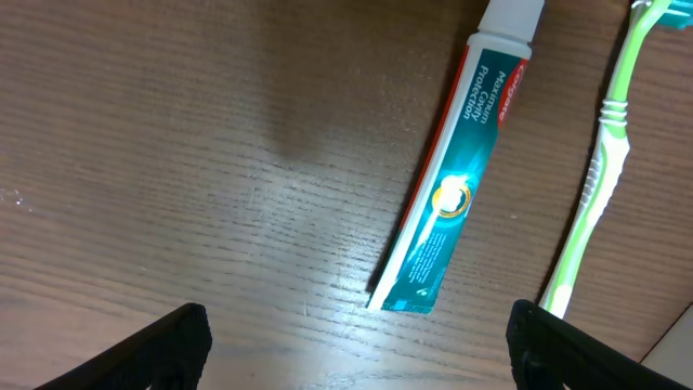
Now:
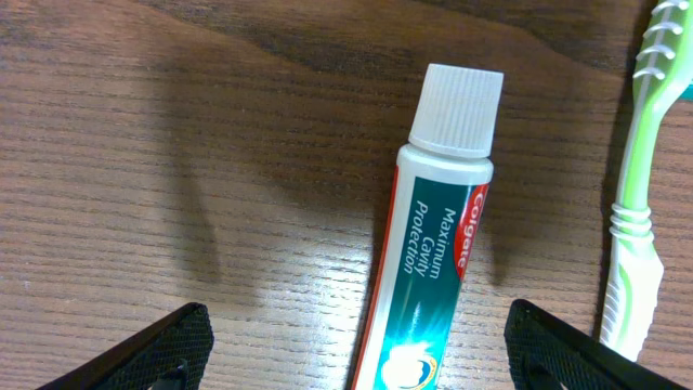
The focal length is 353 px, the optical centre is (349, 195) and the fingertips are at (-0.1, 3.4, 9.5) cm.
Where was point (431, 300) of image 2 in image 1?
[476, 142]
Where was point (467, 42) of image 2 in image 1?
out of view
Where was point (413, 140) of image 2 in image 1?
[482, 27]
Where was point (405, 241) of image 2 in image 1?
[468, 94]
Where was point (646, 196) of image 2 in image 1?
[626, 93]
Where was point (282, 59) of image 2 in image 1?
out of view
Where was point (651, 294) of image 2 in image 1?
[618, 167]
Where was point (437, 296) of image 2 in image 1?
[482, 139]
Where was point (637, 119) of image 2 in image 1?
[629, 36]
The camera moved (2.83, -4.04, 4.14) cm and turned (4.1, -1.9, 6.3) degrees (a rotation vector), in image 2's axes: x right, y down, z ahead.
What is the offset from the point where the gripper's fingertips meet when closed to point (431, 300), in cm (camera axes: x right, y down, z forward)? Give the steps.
In image 1: (476, 142)
Lens distortion: small
With the camera's turn undone = (476, 142) rotated by (-4.1, 1.9, -6.3) degrees = (483, 153)
Parallax in y = 153 - 300 = -147 px
Pixels from centre = 153 - 195 = -42 px
Depth = (focal length * move down - pixels from centre * move ahead) / parallax = (353 * (-4.04) - (-42) * 4.14) / (-147) = (-1426.12 - (-173.88)) / (-147) = -1252.24 / (-147) = 8.5 cm
Right of the camera = (x - centre x) * depth / focal length = (431 - 349) * 8.5 / 353 = 2.0 cm
Down from the camera = (y - centre y) * depth / focal length = (300 - 195) * 8.5 / 353 = 2.5 cm
From the fingertips = (right, down, depth) - fingertips = (2.0, 2.5, 8.5) - (-0.1, 3.4, 9.5) = (2.1, -0.9, -1.0) cm
If I closed now, would that point be between the fingertips? maybe
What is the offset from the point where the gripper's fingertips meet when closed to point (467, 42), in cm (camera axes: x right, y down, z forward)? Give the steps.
In image 1: out of view, so can't triangulate
Depth ~ 8.5 cm
Right of the camera = (x - centre x) * depth / focal length = (467 - 349) * 8.5 / 353 = 2.8 cm
Down from the camera = (y - centre y) * depth / focal length = (42 - 195) * 8.5 / 353 = -3.7 cm
From the fingertips = (right, down, depth) - fingertips = (2.8, -3.7, 8.5) - (-0.1, 3.4, 9.5) = (2.9, -7.1, -1.0) cm
If I closed now, would that point be between the fingertips? no
